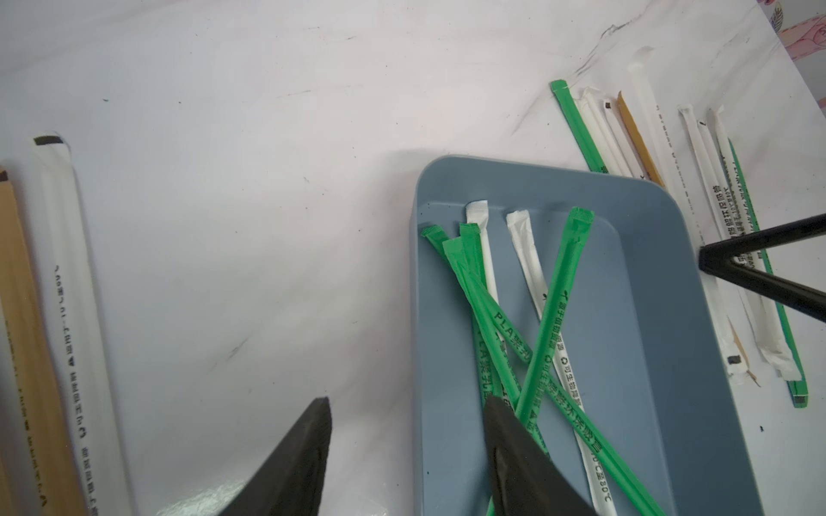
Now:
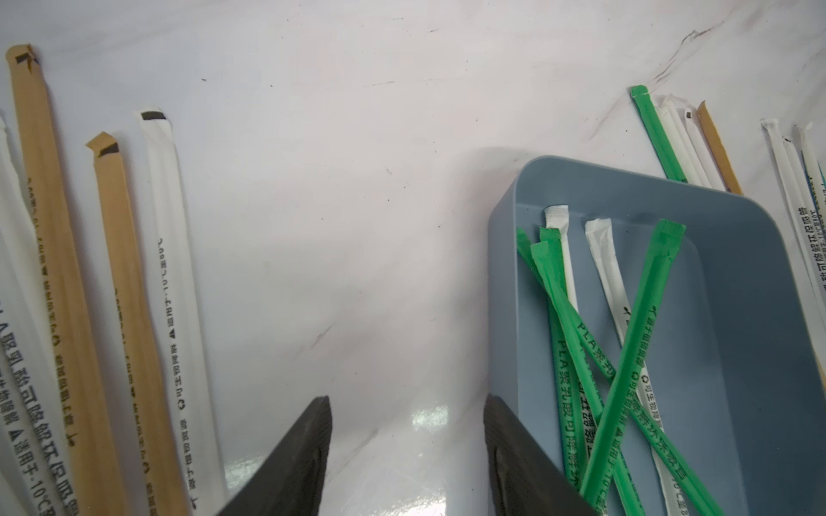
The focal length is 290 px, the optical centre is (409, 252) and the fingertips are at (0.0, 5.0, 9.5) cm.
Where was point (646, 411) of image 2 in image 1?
[565, 391]
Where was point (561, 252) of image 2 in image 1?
[480, 245]
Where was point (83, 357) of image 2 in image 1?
out of view
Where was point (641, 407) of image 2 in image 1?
[558, 388]
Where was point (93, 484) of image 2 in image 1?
out of view
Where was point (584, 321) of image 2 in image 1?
[502, 310]
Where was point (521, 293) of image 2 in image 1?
[439, 289]
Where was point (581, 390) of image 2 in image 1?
[499, 377]
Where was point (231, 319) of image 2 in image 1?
[137, 342]
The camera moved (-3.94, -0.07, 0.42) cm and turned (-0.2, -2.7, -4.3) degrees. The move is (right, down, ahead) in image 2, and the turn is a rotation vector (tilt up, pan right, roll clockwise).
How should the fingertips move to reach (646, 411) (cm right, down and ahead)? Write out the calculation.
Same point in image 1: (565, 391)
Lens distortion: small
Corrected for the turn = (565, 391) rotated by (0.2, 2.7, 4.3) degrees = (572, 405)
Parallax in x = 572 - 646 = -74 px
Pixels from centre = 572 - 409 = 163 px
Depth = (focal length * move right - pixels from centre * move ahead) / parallax = (290 * (-3.94) - 163 * 0.42) / (-74) = (-1142.6 - 68.46) / (-74) = -1211.06 / (-74) = 16.4 cm
Right of the camera ~ 13.5 cm
Down from the camera ~ 8.5 cm
Offset = (right, down, depth) - fingertips = (13.5, 8.5, 16.4) - (0.0, 5.0, 9.5) = (13.5, 3.5, 6.9) cm
Between the fingers? no
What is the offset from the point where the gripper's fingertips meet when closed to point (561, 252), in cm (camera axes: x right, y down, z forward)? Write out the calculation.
Same point in image 1: (480, 245)
Lens distortion: small
Corrected for the turn = (480, 245) rotated by (0.2, 2.7, 4.3) degrees = (495, 250)
Parallax in x = 495 - 561 = -66 px
Pixels from centre = 495 - 409 = 86 px
Depth = (focal length * move right - pixels from centre * move ahead) / parallax = (290 * (-3.94) - 86 * 0.42) / (-66) = (-1142.6 - 36.12) / (-66) = -1178.72 / (-66) = 17.9 cm
Right of the camera = (x - centre x) * depth / focal length = (561 - 409) * 17.9 / 290 = 9.4 cm
Down from the camera = (y - centre y) * depth / focal length = (252 - 252) * 17.9 / 290 = 0.0 cm
Offset = (right, down, depth) - fingertips = (9.4, 0.0, 17.9) - (0.0, 5.0, 9.5) = (9.4, -5.0, 8.4) cm
Between the fingers? no
